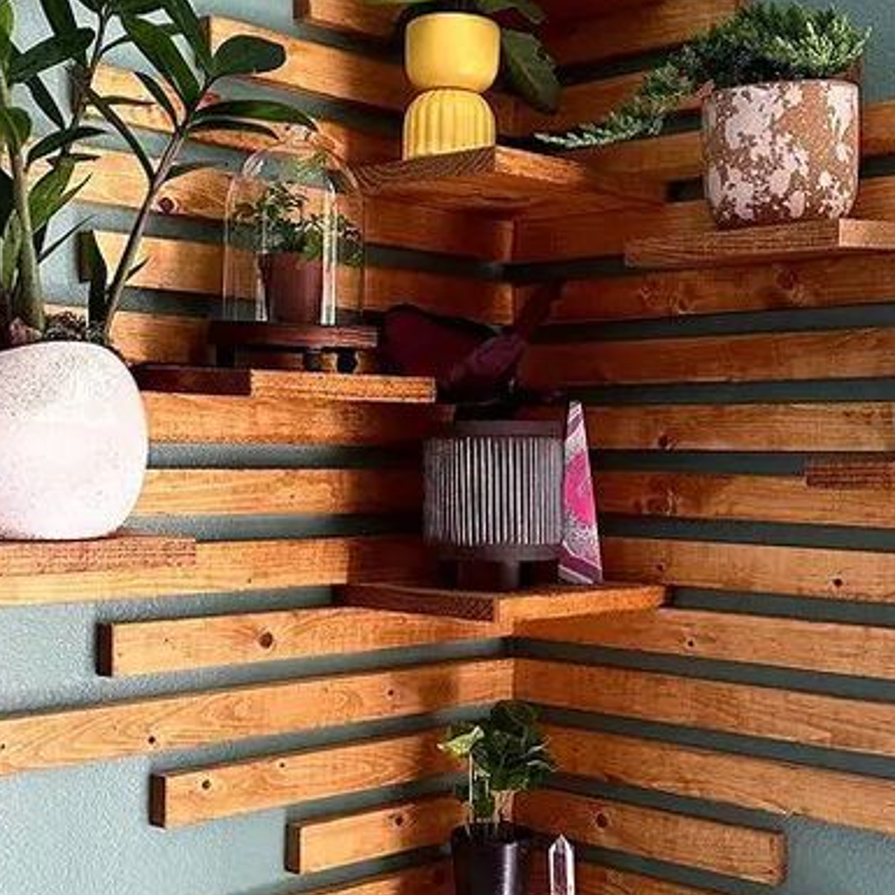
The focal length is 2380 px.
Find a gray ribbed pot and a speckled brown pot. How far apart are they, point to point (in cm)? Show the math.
Gray ribbed pot: pixel (496, 498), depth ≈ 171.6 cm
Speckled brown pot: pixel (782, 152), depth ≈ 160.7 cm
Gap in the image plane ≈ 30.4 cm
Depth gap = 171.6 - 160.7 = 10.9 cm
Straight-line distance = √(gap in the image plane² + depth gap²) = √(30.4² + 10.9²) = 32.3 cm
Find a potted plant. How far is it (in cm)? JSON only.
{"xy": [1, 226], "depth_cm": 147.8}
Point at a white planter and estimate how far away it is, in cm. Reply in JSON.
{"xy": [26, 445], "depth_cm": 141.7}
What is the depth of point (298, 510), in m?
1.753
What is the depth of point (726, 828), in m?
1.768
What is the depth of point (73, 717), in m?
1.606
